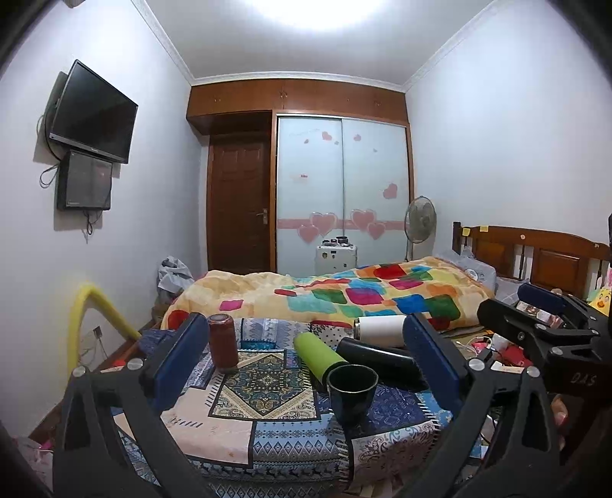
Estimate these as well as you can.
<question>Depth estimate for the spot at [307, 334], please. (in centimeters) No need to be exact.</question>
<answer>51 cm</answer>
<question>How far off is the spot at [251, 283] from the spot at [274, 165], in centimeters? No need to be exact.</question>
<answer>155 cm</answer>
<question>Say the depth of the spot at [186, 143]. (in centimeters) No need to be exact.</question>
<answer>222 cm</answer>
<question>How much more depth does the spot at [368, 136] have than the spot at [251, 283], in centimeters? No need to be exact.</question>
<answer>123 cm</answer>
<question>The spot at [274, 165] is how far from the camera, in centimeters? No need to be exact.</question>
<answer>227 cm</answer>
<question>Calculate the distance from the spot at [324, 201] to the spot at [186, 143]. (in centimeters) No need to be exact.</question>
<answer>170 cm</answer>
